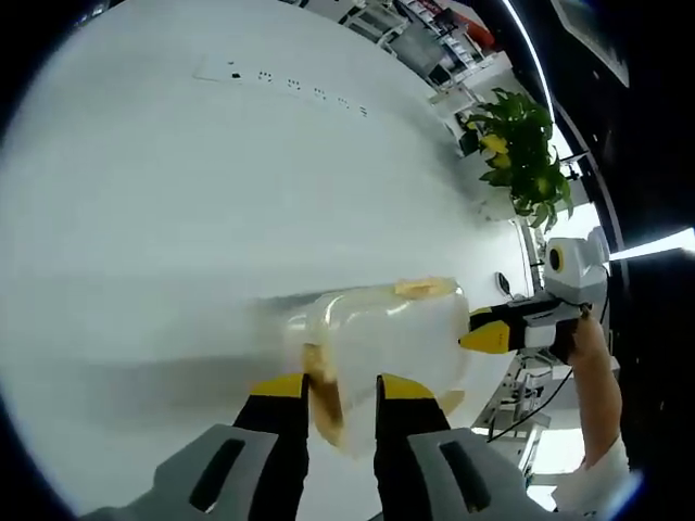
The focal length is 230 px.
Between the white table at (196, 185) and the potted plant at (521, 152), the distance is 58.1 centimeters.
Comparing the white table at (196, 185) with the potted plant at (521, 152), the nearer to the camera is the white table.
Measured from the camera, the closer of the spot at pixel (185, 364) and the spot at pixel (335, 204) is the spot at pixel (185, 364).
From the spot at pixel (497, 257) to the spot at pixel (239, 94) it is 69.1 centimeters.
